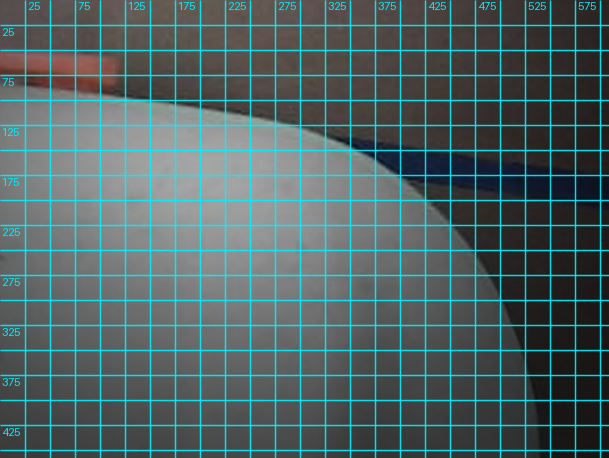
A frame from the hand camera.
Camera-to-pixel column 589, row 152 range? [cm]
33.1
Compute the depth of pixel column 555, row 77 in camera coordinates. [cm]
33.0
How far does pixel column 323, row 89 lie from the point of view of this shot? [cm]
33.3
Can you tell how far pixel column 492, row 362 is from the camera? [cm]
16.5
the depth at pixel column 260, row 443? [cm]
15.8
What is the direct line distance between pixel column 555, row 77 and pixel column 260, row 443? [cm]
20.7
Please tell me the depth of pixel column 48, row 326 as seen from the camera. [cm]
15.7
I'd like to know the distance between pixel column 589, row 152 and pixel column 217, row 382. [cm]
20.6
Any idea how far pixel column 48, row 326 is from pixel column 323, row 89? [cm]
19.1
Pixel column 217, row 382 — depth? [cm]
15.7
